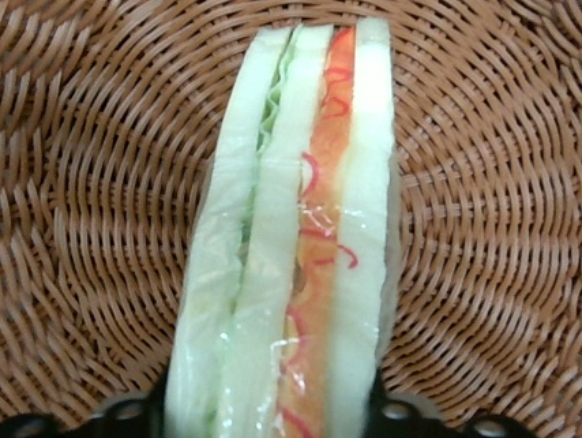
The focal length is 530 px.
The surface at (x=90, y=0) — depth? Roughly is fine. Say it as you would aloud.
one hundred ninety-two millimetres

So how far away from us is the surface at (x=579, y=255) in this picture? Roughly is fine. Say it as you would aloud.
two hundred eight millimetres

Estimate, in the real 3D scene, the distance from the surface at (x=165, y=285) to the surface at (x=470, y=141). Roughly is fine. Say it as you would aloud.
one hundred thirty-seven millimetres

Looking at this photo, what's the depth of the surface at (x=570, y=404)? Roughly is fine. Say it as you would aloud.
two hundred two millimetres

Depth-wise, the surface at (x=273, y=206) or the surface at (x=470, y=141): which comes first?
the surface at (x=273, y=206)

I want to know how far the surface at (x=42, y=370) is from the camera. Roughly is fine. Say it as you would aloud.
two hundred seventeen millimetres

